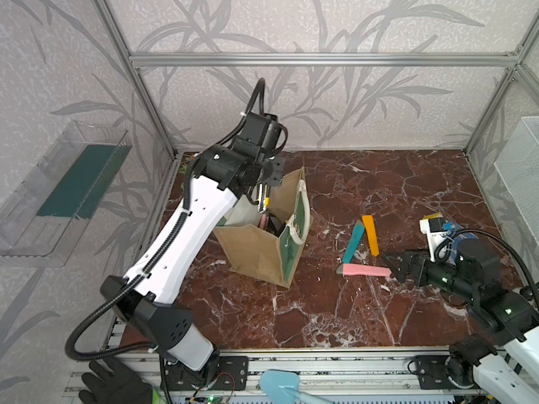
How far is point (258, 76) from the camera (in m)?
1.028
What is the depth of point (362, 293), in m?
0.878
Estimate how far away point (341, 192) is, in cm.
110.9
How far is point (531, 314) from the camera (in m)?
0.522
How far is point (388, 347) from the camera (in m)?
0.798
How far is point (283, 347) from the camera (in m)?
0.797
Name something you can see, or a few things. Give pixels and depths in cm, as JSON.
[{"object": "pink utility knife lying crosswise", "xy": [343, 268], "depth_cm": 90.7}]
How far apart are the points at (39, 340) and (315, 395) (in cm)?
61.7
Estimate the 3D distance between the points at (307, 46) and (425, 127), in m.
0.561
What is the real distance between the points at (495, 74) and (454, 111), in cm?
17.4
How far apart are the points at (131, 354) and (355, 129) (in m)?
0.990
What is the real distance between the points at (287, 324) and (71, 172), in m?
0.649
